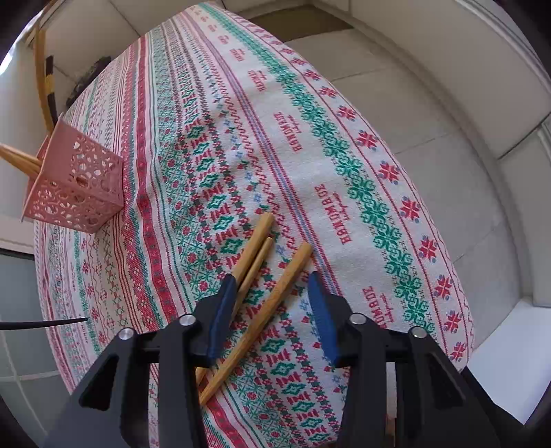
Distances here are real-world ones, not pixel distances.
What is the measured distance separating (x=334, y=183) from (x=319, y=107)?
0.213 feet

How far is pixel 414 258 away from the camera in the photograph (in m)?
0.108

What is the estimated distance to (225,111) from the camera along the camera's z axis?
0.159 metres

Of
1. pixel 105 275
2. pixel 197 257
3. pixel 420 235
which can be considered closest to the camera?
pixel 420 235

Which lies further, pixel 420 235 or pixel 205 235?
pixel 205 235

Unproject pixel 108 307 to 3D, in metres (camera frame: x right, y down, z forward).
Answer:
(-0.165, 0.081, 0.157)

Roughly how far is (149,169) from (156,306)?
0.400ft

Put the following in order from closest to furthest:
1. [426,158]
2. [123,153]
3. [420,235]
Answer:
1. [420,235]
2. [123,153]
3. [426,158]

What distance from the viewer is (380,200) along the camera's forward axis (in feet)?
0.394

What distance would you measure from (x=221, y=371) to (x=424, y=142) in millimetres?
617

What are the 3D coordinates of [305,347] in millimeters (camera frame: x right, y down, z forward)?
(21, 74, 116)

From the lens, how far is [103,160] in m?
0.155

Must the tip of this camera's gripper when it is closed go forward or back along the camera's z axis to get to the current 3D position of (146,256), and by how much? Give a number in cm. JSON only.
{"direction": "forward", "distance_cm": 2.5}

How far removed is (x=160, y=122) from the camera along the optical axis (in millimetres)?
182

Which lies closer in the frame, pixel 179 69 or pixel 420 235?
pixel 420 235

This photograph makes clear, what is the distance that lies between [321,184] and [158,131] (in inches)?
6.75

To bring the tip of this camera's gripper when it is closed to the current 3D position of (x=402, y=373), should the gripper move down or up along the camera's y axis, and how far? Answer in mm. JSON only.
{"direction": "down", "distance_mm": 20}

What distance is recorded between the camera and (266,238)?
13.2cm

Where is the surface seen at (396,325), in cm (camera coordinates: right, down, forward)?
(7.7, 6.0, 10.4)

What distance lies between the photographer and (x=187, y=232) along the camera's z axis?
149 millimetres

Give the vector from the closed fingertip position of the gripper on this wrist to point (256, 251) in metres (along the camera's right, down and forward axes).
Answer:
(-0.011, -0.022, 0.000)

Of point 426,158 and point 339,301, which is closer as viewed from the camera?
point 339,301

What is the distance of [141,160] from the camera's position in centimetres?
17.6

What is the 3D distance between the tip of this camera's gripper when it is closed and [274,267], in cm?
1.2

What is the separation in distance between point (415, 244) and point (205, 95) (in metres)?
0.219

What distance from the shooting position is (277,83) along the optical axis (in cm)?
15.3

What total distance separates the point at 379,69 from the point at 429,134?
278 mm
